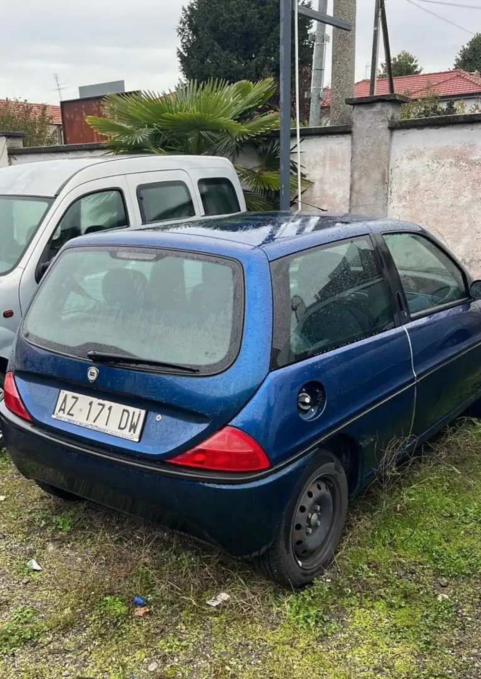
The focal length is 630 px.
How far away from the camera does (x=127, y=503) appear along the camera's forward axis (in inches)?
108

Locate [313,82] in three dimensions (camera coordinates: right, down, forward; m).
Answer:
(1.59, -5.59, 13.62)

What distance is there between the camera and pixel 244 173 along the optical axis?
8.50 m

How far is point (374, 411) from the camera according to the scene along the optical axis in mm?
3146

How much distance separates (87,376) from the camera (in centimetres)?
277

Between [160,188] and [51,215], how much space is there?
1.23 metres

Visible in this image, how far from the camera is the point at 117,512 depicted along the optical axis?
3451mm

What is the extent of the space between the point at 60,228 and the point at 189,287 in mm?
2483

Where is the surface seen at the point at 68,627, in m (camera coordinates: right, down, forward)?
(-0.72, 1.22, 2.64)

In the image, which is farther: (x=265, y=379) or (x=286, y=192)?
(x=286, y=192)

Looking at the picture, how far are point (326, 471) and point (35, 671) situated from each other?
1.45m

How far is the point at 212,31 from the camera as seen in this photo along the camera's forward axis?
31188 mm

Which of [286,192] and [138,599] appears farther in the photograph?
[286,192]

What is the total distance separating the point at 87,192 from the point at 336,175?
414 cm

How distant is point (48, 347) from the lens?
9.75ft

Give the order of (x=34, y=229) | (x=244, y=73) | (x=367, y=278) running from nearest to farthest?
1. (x=367, y=278)
2. (x=34, y=229)
3. (x=244, y=73)

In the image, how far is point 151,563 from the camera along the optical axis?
9.95 feet

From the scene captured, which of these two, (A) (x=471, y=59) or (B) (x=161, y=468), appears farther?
(A) (x=471, y=59)

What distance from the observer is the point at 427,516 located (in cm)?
344

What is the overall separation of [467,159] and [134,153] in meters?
4.30

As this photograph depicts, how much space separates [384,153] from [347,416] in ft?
18.5

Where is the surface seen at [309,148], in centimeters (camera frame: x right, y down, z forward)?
(93, -258, 845)

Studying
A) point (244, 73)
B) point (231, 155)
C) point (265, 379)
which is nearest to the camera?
point (265, 379)
